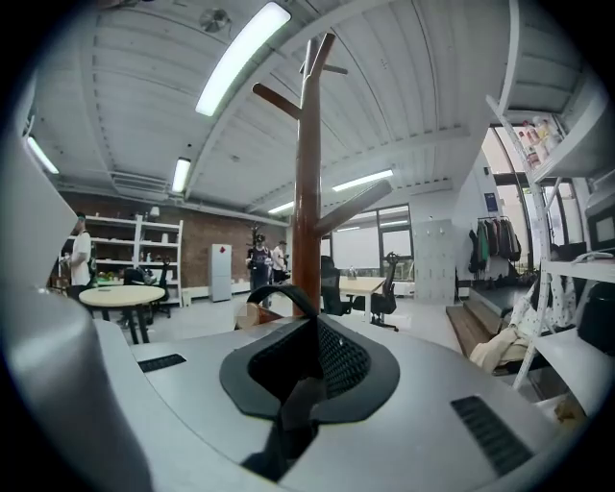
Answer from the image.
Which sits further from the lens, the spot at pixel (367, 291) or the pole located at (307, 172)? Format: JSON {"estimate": "spot at pixel (367, 291)"}
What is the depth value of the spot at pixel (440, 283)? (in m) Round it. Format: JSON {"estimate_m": 2.39}
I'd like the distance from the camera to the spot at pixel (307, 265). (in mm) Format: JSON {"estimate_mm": 146}
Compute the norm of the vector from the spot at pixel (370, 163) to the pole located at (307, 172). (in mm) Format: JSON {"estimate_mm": 3043}
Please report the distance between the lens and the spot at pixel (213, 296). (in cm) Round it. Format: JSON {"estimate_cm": 327}
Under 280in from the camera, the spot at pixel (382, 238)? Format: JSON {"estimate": true}
